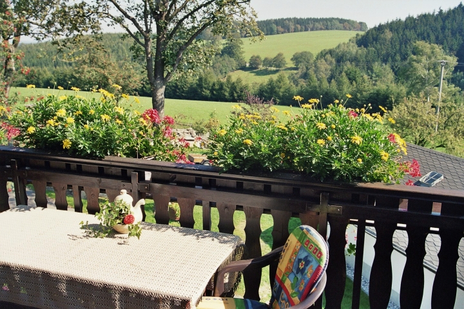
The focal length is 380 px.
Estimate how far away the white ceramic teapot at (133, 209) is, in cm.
196.2
